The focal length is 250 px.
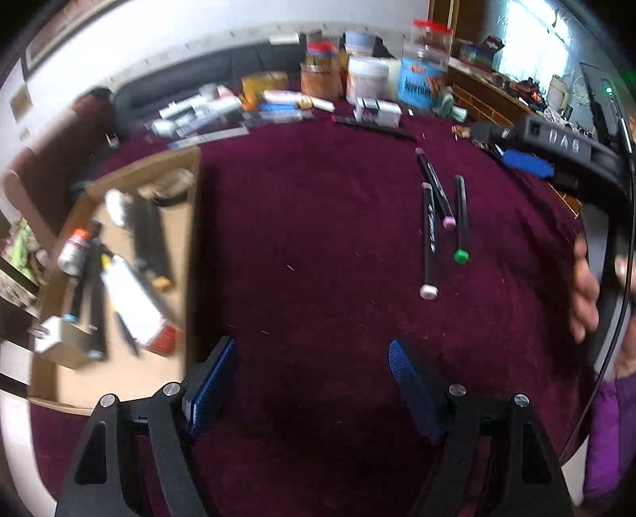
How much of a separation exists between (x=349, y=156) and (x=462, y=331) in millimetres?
250

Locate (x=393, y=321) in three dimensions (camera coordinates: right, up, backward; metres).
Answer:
(0.061, -0.036, -0.177)

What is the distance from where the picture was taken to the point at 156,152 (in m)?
0.322

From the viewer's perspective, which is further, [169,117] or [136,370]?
[169,117]

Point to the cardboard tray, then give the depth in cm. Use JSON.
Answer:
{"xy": [190, 222], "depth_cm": 18.7}

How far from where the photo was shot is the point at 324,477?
119 mm

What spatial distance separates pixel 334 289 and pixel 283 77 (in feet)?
1.704

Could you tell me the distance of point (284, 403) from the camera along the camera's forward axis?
0.146 meters

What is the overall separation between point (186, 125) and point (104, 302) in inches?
14.00

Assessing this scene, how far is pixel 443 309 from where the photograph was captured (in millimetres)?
181

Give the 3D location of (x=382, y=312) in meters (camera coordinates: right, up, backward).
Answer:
(0.053, -0.029, -0.181)

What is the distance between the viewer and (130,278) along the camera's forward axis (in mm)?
156

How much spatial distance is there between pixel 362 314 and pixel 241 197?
0.583ft

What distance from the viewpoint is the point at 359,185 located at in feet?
0.855

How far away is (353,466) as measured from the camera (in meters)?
0.122

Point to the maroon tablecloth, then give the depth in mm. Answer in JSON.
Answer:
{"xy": [318, 222], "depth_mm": 229}

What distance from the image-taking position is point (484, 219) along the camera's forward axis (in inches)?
9.51

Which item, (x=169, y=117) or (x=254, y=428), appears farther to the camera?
(x=169, y=117)
